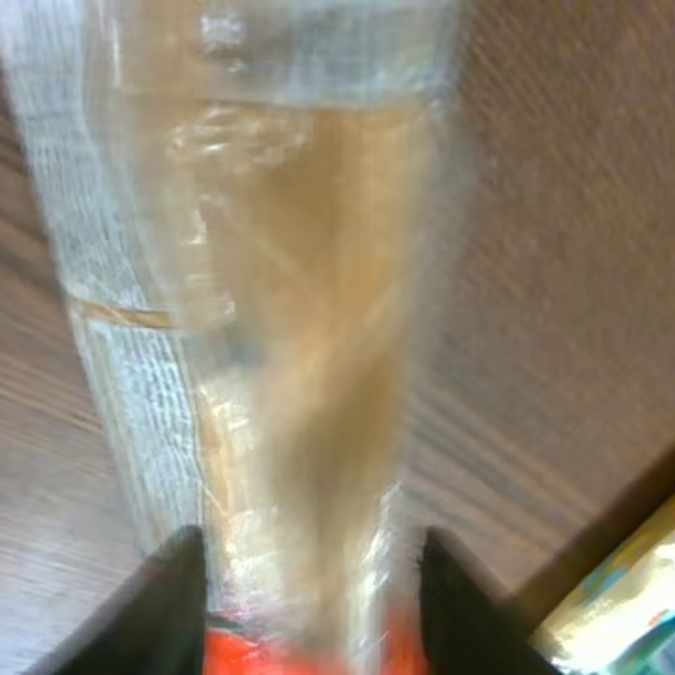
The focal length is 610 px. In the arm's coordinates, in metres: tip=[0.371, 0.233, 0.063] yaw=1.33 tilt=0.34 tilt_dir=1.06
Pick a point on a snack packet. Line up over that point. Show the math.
Snack packet: at (257, 282)
Going straight down, the gripper lands at: (224, 356)
Gap right in the image ≈ 0.009 m
Gap up in the image ≈ 0.018 m
Image right, in the arm's axes = (cos(yaw), sin(yaw)) = (cos(1.33), sin(1.33)) = (0.238, 0.971)
Image up, in the arm's axes = (-sin(yaw), cos(yaw)) = (-0.971, 0.238)
Move = gap right · image right + gap up · image up = 0.009 · (0.238, 0.971) + 0.018 · (-0.971, 0.238) = (-0.015, 0.013) m
Target = tip + move = (0.371, 0.233) + (-0.015, 0.013) = (0.356, 0.246) m
Distance to move = √((-0.015)² + 0.013²) = 0.01985 m
Lined up before the move (within 0.02 m)? 0.01985 < 0.02, so yes
